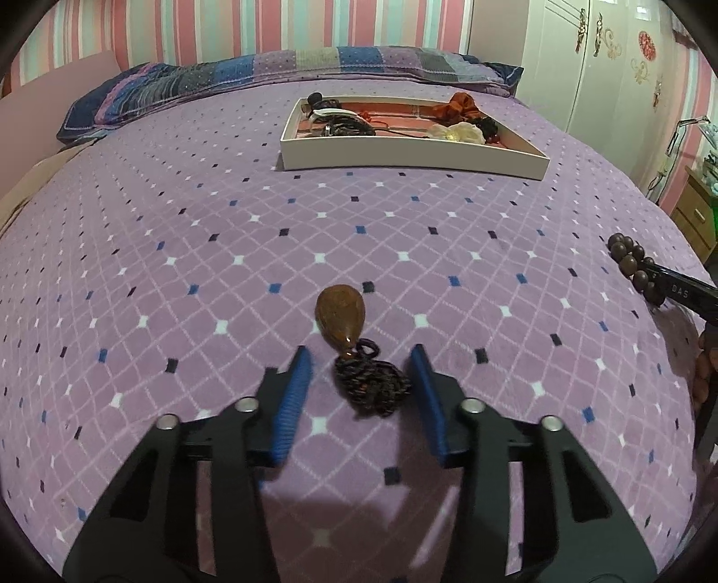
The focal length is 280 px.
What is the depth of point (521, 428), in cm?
6.5
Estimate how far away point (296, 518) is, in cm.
7.5
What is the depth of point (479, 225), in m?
0.206
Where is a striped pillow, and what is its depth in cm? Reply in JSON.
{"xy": [269, 76], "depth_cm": 76.5}
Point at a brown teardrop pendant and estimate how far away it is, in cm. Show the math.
Pixel: (340, 316)
Endpoints: (315, 319), (365, 319)
Span in pixels = 365 − 315 = 50 px
Actual span ≈ 2.5 cm
Depth = focal length × actual span ÷ span in pixels = 280 × 2.5 ÷ 50 = 14.0 cm
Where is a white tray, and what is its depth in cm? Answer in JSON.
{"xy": [404, 153], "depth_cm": 26.2}
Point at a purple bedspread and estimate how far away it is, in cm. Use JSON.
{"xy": [224, 215], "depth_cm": 20.1}
